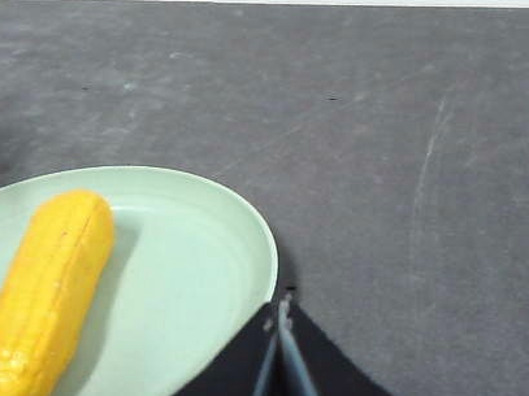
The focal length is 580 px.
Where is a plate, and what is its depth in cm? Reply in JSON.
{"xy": [189, 273], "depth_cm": 31.8}
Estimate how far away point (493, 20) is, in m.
0.688
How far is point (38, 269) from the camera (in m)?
0.268
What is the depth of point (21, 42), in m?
0.653
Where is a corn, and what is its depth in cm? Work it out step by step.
Location: (33, 327)
Endpoints: (3, 286), (85, 316)
Size in the image = √((85 - 3)² + (316 - 286)²) = 87 px
True size ≈ 3.8 cm
Depth = focal length × true size / size in the image = 580 × 3.8 / 87 = 25.3 cm
